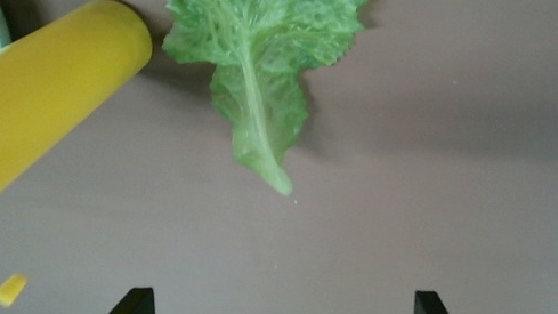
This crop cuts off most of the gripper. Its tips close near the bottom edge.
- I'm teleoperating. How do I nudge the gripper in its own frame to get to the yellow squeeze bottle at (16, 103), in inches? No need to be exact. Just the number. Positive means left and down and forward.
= [4, -3, 1]
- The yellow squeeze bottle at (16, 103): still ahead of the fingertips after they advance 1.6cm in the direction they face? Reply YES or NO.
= YES.
